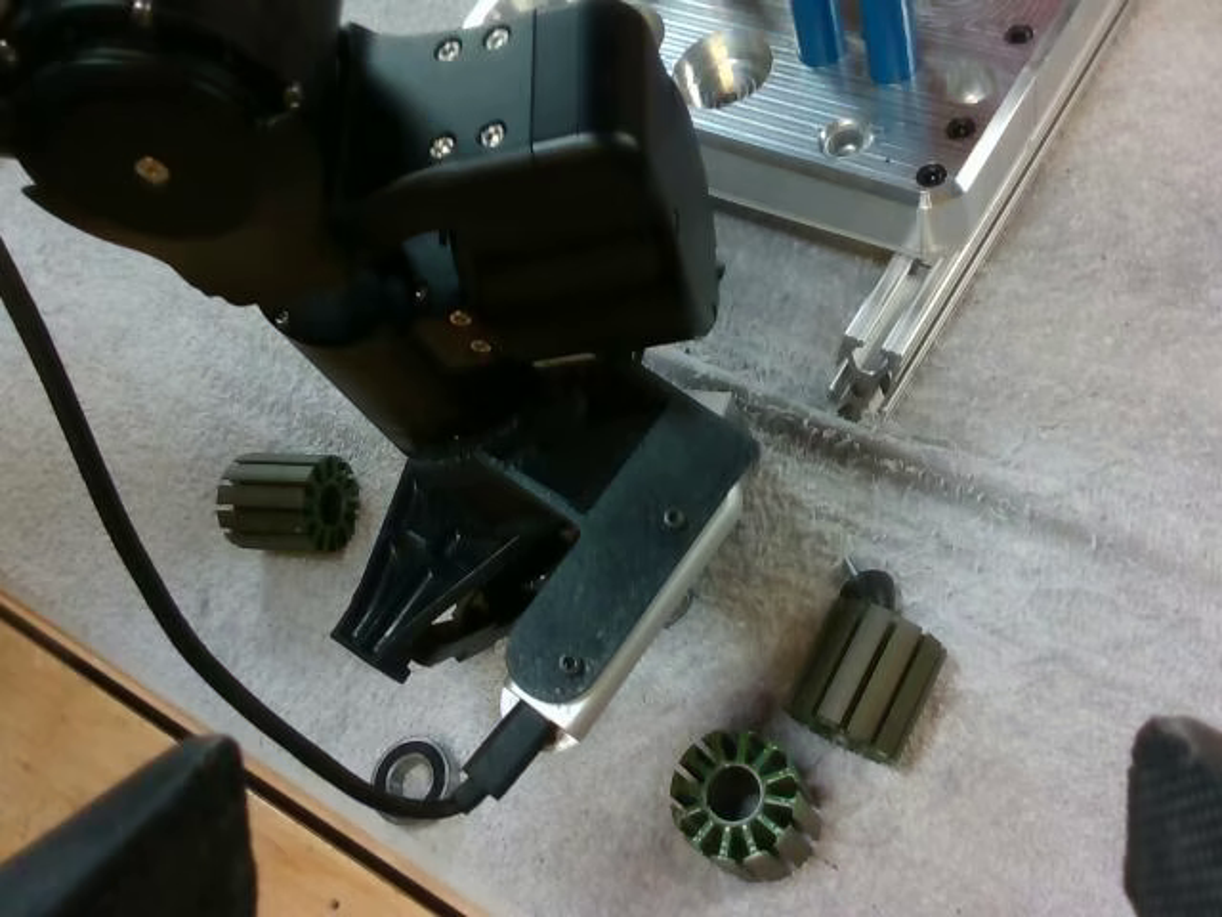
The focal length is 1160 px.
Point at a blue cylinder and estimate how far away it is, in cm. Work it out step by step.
Pixel: (881, 52)
Endpoints: (865, 42), (913, 42)
Apparent span = 913 - 865 = 48 px
Actual span ≈ 1.7 cm
Distance from the camera = focal length × actual span / apparent span = 1160 × 1.7 / 48 = 41.1 cm
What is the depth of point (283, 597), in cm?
48.4
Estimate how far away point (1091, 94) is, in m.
0.475
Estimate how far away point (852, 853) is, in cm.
37.3
